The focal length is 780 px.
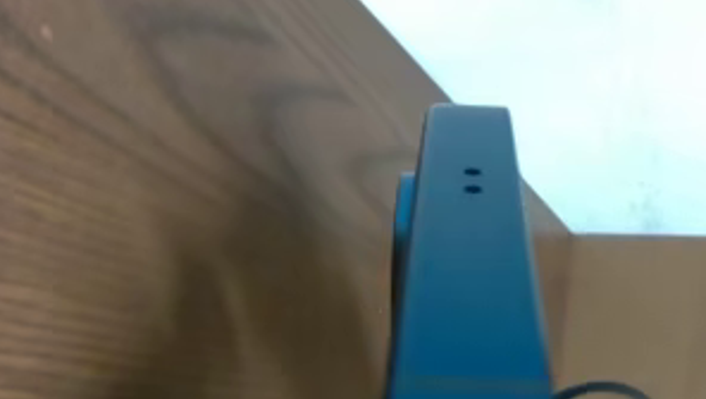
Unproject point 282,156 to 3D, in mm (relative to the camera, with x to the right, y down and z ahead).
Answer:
(-37, -23, 440)

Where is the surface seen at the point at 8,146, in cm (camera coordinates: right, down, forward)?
(-11.8, -1.7, 28.4)

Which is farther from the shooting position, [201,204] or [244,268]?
[244,268]

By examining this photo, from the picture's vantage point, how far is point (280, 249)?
43.7 cm

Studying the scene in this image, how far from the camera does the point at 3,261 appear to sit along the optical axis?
0.28 meters

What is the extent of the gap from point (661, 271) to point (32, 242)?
3.061ft

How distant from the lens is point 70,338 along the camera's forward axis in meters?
0.31

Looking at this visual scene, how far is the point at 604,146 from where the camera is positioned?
74.5cm

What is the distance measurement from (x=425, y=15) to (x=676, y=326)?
692 mm

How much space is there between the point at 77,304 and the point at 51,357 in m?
0.02

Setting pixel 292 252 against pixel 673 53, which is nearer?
pixel 292 252

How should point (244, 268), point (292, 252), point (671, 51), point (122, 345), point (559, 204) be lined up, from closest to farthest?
point (122, 345) → point (244, 268) → point (292, 252) → point (671, 51) → point (559, 204)

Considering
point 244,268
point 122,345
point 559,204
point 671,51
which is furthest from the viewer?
point 559,204

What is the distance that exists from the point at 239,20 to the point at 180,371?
0.17 m

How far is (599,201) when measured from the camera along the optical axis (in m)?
0.95

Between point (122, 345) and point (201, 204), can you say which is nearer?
point (122, 345)

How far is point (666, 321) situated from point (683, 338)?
0.03 metres

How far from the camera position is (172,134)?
1.179 feet

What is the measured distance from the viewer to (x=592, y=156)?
0.78 metres

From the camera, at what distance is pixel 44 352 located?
0.30m

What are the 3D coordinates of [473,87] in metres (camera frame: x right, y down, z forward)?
(0.100, -0.091, 0.639)

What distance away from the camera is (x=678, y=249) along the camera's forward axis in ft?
3.41

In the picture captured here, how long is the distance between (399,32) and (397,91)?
42mm
